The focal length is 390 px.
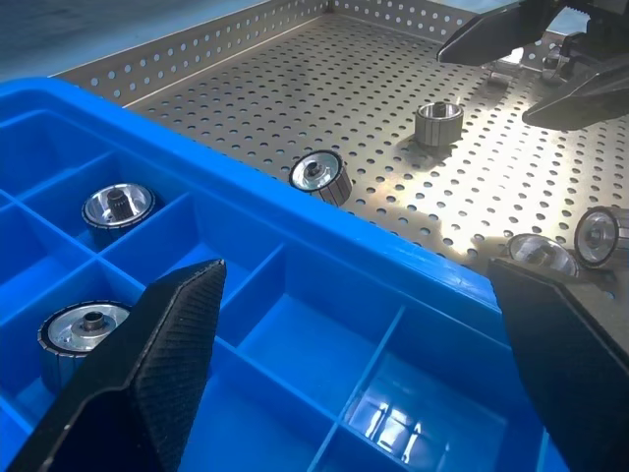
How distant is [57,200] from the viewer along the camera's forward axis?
18.1cm

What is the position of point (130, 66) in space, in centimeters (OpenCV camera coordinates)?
(-15.2, -14.6, 31.4)

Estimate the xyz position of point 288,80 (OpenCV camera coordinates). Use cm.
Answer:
(-2.5, -15.8, 37.1)

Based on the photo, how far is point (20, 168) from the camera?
0.197 metres

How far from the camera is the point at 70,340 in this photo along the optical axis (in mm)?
135

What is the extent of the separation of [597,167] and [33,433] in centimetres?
36.5

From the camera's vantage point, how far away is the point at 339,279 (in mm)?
151

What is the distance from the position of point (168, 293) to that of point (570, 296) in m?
0.077

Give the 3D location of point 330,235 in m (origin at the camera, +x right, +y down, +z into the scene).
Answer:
(0.006, -0.002, 0.142)

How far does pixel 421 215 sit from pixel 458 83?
224 millimetres

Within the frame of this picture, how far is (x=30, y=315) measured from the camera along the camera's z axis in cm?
13.7

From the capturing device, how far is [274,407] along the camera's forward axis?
0.138m

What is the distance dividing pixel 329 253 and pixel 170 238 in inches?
3.11

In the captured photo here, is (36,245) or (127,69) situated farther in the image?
(127,69)

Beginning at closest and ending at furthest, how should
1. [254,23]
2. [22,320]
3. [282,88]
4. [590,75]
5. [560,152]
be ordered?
1. [22,320]
2. [590,75]
3. [560,152]
4. [282,88]
5. [254,23]

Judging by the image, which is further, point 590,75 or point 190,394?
point 590,75

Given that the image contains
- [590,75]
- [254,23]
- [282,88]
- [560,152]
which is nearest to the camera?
[590,75]

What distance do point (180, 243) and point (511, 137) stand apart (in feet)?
0.949

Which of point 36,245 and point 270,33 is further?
point 270,33

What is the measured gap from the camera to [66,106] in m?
0.195

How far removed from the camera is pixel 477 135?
0.324 metres

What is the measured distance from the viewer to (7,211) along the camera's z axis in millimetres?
163

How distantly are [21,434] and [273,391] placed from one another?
7.8 cm
